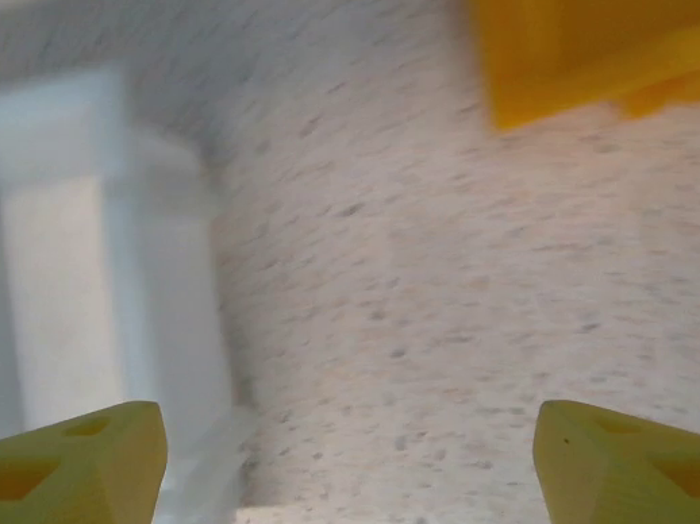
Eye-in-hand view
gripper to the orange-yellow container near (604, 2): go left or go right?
Right.
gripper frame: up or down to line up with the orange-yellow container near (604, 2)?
Up.
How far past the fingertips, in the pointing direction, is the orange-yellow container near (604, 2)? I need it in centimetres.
15.3 centimetres.
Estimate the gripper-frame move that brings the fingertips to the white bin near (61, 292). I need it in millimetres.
127 millimetres left / 57 millimetres down / 130 millimetres forward.
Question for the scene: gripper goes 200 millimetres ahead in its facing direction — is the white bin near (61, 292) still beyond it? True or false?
False.
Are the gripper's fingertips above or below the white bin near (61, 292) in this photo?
Below.
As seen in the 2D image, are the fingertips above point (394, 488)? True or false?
True.
